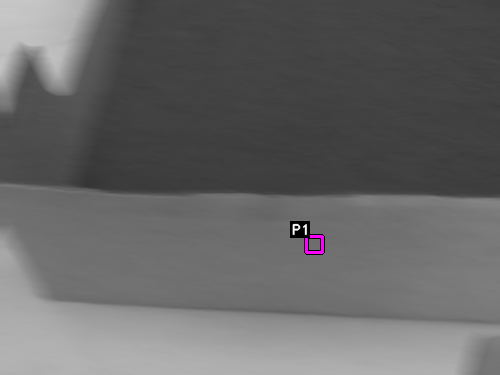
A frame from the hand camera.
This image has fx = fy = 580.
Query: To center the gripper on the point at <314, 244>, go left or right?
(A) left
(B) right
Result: B
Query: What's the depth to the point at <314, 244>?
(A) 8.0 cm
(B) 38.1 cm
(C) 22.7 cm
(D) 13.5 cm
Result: D
